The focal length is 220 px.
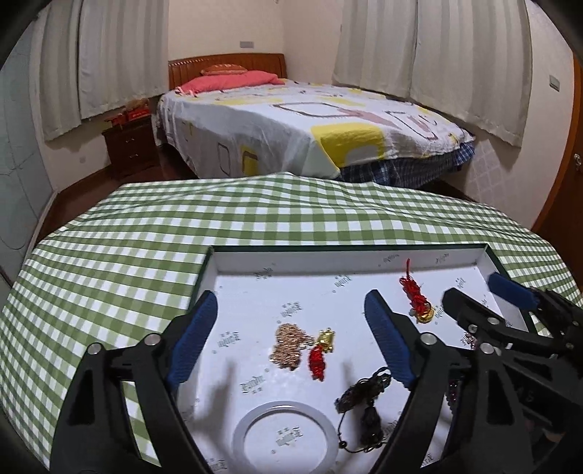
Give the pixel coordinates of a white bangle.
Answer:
(286, 436)

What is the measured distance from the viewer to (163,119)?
1502 millimetres

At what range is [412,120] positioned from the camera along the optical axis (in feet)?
2.603

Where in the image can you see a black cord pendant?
(364, 405)

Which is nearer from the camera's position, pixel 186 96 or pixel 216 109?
pixel 216 109

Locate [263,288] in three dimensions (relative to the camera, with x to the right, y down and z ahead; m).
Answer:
(-0.026, 0.049, 0.205)

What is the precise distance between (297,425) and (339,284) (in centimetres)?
13.4

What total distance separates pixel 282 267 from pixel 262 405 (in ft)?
0.420

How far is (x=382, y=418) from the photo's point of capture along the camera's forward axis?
114 mm

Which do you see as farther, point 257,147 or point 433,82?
point 433,82

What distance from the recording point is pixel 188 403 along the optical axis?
11.1cm

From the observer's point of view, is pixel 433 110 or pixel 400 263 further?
pixel 433 110

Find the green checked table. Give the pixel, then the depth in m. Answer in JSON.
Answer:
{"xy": [109, 255], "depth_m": 0.225}

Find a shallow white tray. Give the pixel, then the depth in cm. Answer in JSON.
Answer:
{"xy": [233, 263], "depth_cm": 21.0}

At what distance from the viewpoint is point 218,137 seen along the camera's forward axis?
677 millimetres

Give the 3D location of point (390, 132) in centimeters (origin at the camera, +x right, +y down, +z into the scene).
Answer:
(25.7, -26.8, 49.9)

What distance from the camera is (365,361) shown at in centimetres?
15.2

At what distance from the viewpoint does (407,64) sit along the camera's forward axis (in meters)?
1.121

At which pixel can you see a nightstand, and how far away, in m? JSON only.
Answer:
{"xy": [131, 146], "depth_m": 1.429}

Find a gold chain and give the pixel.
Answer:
(290,345)

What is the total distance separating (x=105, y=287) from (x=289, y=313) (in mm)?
213

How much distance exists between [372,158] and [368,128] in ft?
0.236

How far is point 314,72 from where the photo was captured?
1924 millimetres
